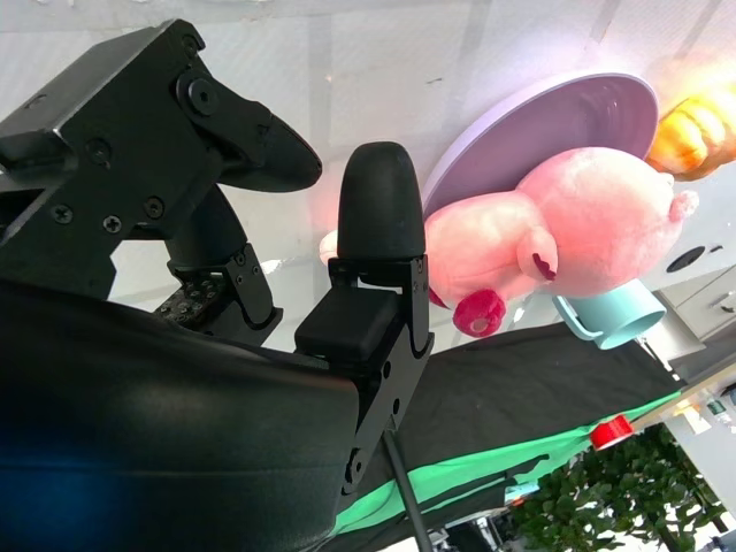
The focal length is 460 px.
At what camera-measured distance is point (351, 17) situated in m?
0.211

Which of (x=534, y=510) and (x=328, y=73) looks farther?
(x=534, y=510)

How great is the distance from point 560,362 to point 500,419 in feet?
0.732

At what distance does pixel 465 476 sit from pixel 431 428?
0.670 ft

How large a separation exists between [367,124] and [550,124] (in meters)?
0.136

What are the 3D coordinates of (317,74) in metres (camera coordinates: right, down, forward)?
(-0.027, -0.103, 0.228)

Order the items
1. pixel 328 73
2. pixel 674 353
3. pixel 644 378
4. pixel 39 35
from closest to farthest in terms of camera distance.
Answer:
pixel 39 35
pixel 328 73
pixel 644 378
pixel 674 353

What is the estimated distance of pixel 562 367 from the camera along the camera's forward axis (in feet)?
3.312

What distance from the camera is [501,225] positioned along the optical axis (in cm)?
29.1

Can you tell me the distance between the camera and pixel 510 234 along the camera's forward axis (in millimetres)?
290

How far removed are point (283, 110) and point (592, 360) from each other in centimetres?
101.9

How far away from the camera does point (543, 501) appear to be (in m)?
3.608

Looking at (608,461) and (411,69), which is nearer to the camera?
(411,69)

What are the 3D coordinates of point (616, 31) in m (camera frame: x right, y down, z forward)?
(0.152, -0.153, 0.277)

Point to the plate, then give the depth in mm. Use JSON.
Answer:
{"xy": [542, 121], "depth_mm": 307}

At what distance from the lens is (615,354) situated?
3.507 feet

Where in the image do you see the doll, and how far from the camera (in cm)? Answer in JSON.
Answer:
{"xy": [562, 236], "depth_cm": 29.3}

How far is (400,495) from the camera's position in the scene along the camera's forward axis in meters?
0.730

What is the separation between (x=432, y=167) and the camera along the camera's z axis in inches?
12.32
